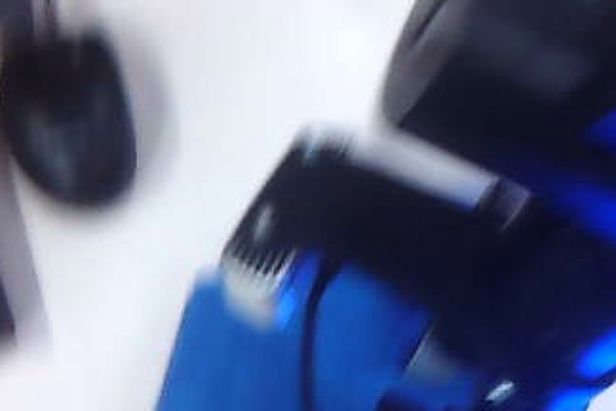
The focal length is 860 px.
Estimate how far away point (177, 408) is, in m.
0.389
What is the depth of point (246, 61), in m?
0.474
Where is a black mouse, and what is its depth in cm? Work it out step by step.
Position in the image: (61, 97)
Opposite edges: (44, 36), (86, 206)
Apparent size = √((86 - 44)² + (206 - 36)²) = 175 px
Physical size ≈ 9.3 cm
Distance from the camera = focal length × physical size / apparent size = 860 × 9.3 / 175 = 45.7 cm
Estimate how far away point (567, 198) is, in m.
0.204
